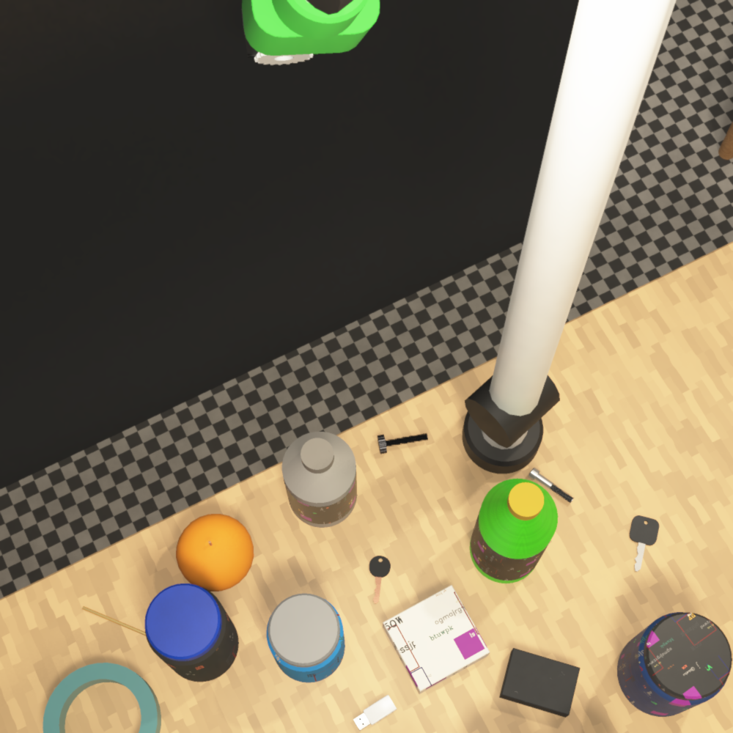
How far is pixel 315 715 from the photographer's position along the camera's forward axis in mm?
1218

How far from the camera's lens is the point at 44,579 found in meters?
1.264

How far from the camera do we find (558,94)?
0.722 metres

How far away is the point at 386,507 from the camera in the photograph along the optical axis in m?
1.288

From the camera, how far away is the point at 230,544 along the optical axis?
3.968ft

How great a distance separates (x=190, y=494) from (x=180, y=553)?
757mm

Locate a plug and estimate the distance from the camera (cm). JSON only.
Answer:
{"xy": [375, 712], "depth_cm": 121.0}

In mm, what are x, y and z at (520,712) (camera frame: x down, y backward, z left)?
(328, -1218, -145)

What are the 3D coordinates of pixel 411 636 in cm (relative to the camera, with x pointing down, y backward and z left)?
(25.5, -121.6, -4.3)

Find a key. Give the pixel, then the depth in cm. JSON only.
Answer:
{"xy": [643, 536], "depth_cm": 127.4}

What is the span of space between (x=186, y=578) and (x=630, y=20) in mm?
767

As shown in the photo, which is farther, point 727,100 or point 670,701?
point 727,100

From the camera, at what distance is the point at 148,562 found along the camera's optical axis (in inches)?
49.98

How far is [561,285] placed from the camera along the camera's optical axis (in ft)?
2.982

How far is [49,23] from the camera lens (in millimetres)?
1108

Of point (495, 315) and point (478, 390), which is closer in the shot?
point (478, 390)

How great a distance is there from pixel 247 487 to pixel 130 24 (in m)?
0.461

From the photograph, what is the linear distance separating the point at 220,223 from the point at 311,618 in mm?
595

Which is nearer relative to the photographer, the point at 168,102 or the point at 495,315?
the point at 168,102
